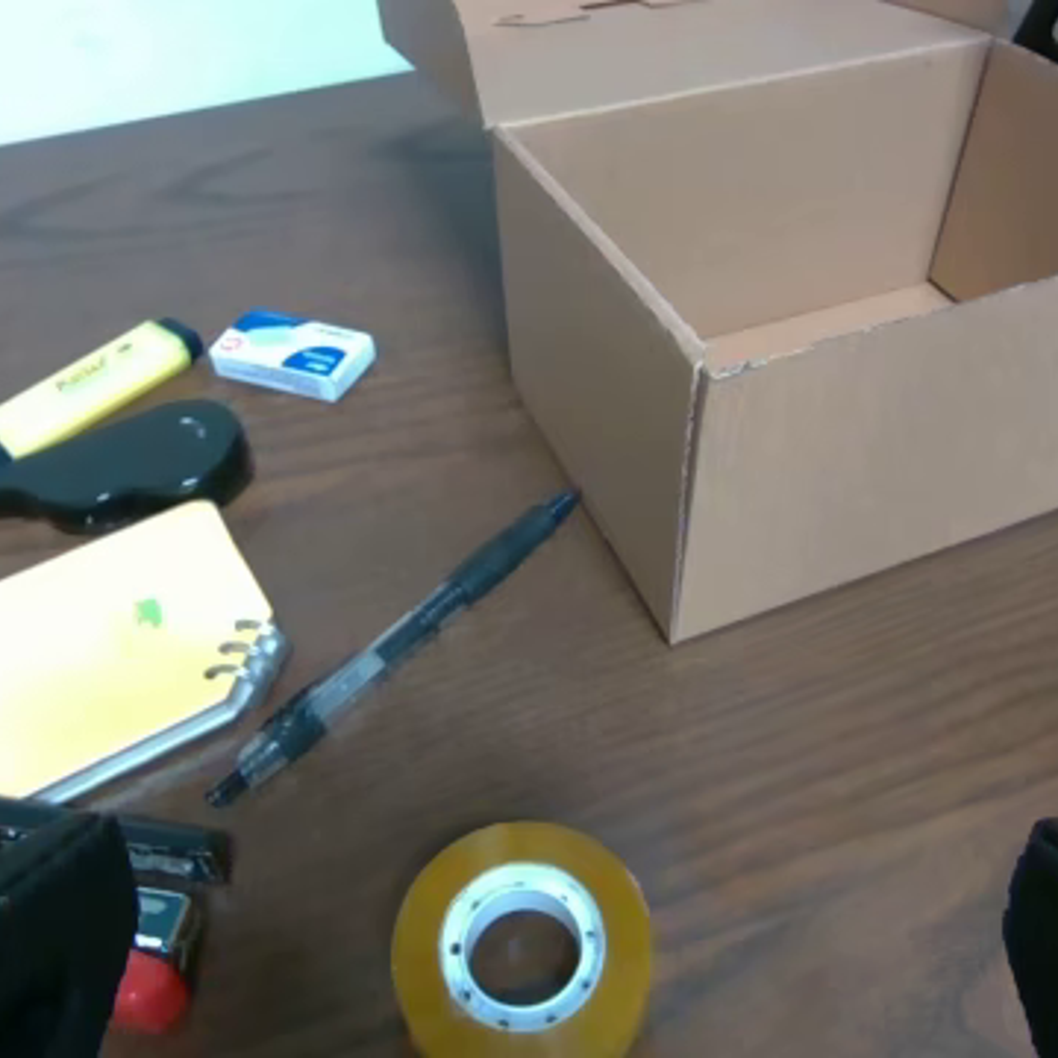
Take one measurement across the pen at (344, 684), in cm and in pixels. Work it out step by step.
True size ≈ 14.3 cm
Opposite edges: (209, 803), (565, 491)
Apparent size = √((565 - 209)² + (803 - 491)²) = 473 px
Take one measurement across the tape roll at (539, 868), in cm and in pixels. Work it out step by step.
True size ≈ 5.4 cm
Opposite edges: (395, 940), (650, 940)
Apparent size = 650 - 395 = 255 px
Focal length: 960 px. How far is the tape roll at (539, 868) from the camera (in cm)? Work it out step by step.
Distance = focal length × true size / apparent size = 960 × 5.4 / 255 = 20.3 cm
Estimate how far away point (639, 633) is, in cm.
28.1
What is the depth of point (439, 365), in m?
0.373
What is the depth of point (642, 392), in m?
0.240
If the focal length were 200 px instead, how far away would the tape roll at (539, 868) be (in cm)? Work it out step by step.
Distance = focal length × true size / apparent size = 200 × 5.4 / 255 = 4.2 cm
